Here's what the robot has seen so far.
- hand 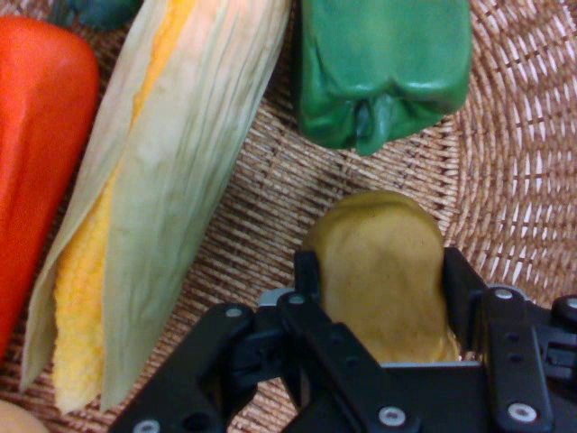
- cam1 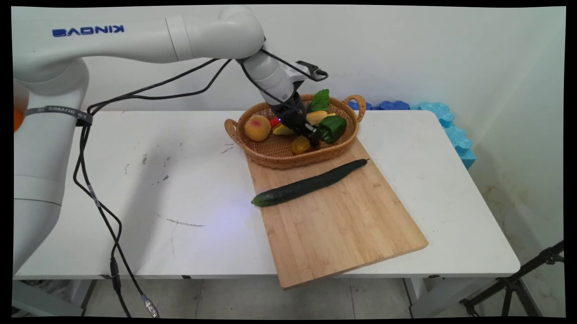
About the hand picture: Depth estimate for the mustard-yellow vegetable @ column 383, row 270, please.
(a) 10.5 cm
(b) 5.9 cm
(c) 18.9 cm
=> c
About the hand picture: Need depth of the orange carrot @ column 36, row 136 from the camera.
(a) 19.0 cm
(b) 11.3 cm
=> a
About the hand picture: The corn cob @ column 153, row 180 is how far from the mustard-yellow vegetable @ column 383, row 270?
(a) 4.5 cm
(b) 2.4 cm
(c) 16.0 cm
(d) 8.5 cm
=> d
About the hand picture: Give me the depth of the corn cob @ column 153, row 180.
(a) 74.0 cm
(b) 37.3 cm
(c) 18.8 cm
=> c
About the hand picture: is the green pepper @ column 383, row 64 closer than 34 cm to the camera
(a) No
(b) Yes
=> b
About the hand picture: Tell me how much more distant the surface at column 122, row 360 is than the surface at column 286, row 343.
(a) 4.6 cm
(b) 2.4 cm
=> a
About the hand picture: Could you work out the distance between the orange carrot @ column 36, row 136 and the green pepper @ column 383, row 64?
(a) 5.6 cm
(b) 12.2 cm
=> b
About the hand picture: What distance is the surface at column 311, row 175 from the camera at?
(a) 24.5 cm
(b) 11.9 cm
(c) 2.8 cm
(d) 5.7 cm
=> a
